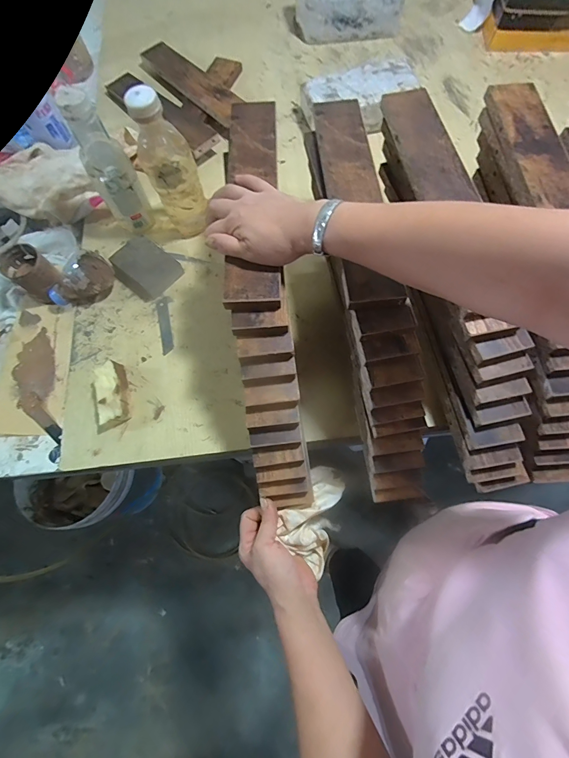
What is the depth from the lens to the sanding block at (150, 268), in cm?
56.7
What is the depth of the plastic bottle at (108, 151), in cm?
52.4
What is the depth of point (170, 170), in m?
0.483
